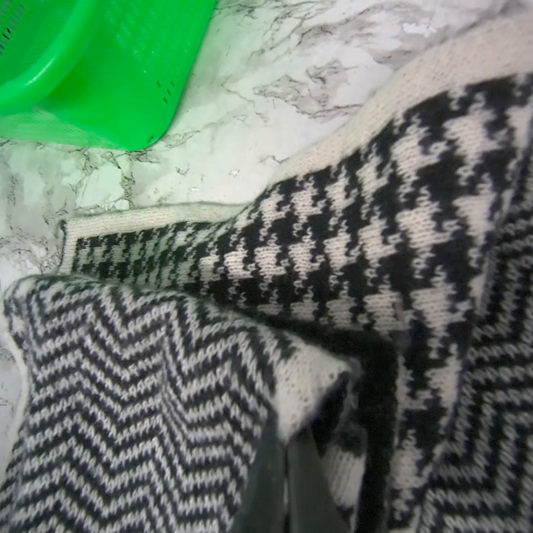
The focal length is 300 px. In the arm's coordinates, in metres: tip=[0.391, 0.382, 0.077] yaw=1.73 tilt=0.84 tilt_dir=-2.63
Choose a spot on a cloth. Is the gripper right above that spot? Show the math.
Cloth: pixel (445, 302)
Going straight down, the gripper lands at: (313, 416)
Offset right in the image ≈ 0.054 m
Offset up in the image ≈ 0.039 m
Image right, in the arm's axes = (cos(yaw), sin(yaw)) = (cos(1.73), sin(1.73)) = (-0.159, 0.987)
Image up, in the arm's axes = (-sin(yaw), cos(yaw)) = (-0.987, -0.159)
Move = offset right × image right + offset up × image up = 0.054 × (-0.159, 0.987) + 0.039 × (-0.987, -0.159) = (-0.047, 0.047) m
Target = tip + move = (0.391, 0.382) + (-0.047, 0.047) = (0.344, 0.429) m
Distance to move = √((-0.047)² + 0.047²) = 0.066 m
Lined up (within 0.02 m)? 0.066 ≥ 0.02, so no
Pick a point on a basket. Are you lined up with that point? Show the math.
Basket: pixel (57, 71)
Going straight down, the gripper lands at: (313, 416)
Offset right in the image ≈ -0.109 m
Offset up in the image ≈ 0.150 m
Image right, in the arm's axes = (cos(yaw), sin(yaw)) = (cos(1.73), sin(1.73)) = (-0.159, 0.987)
Image up, in the arm's axes = (-sin(yaw), cos(yaw)) = (-0.987, -0.159)
Move = offset right × image right + offset up × image up = -0.109 × (-0.159, 0.987) + 0.150 × (-0.987, -0.159) = (-0.131, -0.131) m
Target = tip + move = (0.391, 0.382) + (-0.131, -0.131) = (0.260, 0.251) m
Distance to move = √((-0.131)² + (-0.131)²) = 0.185 m
Lined up (within 0.02 m)? 0.185 ≥ 0.02, so no
